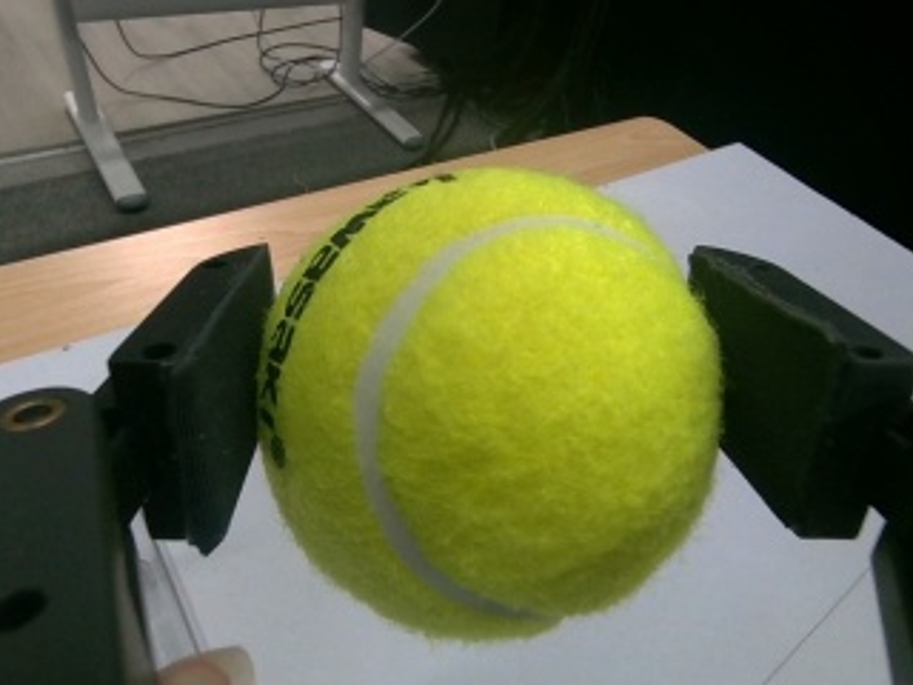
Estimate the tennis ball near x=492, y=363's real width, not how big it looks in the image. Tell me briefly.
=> About 5.4 cm across.
